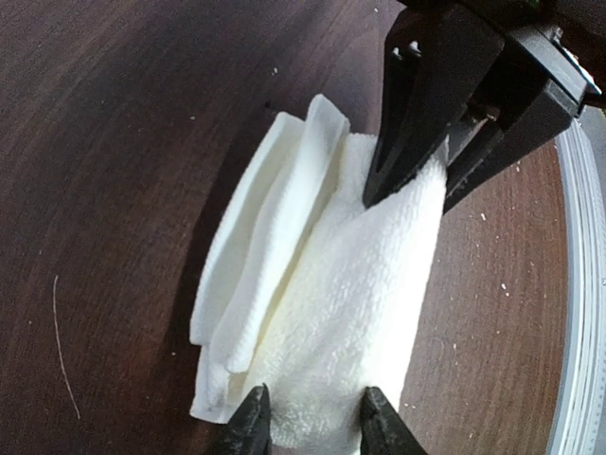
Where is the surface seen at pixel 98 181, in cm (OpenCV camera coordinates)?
(-8.5, -2.2, 10.8)

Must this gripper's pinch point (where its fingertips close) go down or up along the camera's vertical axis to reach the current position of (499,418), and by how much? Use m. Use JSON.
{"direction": "down", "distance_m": 0.069}

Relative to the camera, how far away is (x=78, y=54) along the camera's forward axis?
0.11m

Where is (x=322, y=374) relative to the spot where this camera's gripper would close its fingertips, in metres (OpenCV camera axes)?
(0.002, -0.011, -0.001)

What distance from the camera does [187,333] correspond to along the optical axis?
0.11 metres

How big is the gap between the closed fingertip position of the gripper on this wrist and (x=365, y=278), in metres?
0.04

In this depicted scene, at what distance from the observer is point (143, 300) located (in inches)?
4.18

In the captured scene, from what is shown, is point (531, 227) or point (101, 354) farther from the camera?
point (531, 227)

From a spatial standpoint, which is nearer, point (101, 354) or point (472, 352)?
point (101, 354)

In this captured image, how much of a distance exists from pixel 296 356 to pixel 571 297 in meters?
0.30

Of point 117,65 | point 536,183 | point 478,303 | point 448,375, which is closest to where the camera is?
point 117,65

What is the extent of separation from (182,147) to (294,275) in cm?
7.2

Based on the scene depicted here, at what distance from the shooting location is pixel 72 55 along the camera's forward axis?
0.11m

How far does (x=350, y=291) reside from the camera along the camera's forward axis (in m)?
0.10

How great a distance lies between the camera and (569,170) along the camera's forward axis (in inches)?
12.18

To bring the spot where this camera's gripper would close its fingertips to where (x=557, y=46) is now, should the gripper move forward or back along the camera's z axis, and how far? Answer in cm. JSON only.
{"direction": "back", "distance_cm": 2.4}

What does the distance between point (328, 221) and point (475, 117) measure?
0.222ft

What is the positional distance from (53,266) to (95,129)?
0.06m

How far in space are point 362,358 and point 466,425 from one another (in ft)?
0.41

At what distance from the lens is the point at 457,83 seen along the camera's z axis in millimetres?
78

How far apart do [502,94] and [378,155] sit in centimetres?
5.2

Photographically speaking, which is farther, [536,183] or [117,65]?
[536,183]

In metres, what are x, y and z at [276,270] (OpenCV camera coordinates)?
(-0.012, 0.012, 0.111)

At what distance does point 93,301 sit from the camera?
98 mm

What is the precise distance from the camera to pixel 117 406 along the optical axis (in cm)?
9.2

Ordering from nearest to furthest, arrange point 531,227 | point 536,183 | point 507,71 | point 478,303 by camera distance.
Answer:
point 507,71, point 478,303, point 531,227, point 536,183

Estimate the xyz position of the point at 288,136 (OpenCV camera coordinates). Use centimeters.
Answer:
(-1.0, -4.4, 13.5)
